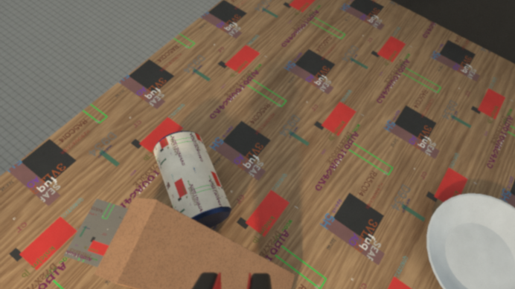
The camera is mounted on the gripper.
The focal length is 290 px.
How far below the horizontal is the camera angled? 61 deg.
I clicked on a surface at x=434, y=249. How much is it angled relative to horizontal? 33 deg.
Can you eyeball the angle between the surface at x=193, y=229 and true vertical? 37 deg.
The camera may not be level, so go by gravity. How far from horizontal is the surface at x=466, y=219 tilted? 24 deg.
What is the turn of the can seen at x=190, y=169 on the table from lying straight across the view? 66 deg.
